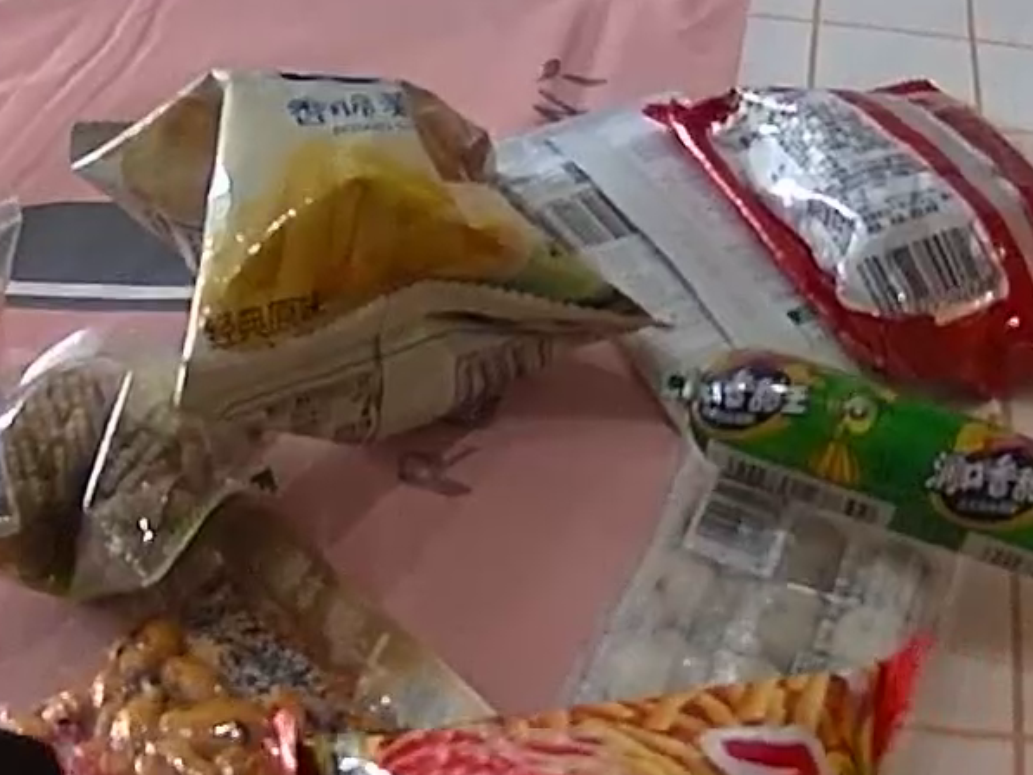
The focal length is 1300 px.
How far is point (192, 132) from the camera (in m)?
0.250
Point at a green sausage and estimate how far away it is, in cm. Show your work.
Position in the image: (862, 448)
Opposite edges: (909, 537), (950, 408)
Apparent size = √((950 − 909)² + (537 − 408)²) = 135 px
Physical size ≈ 2.3 cm
Depth = focal length × physical size ÷ apparent size = 1300 × 2.3 ÷ 135 = 22.1 cm
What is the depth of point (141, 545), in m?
0.217
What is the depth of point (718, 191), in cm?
30.6
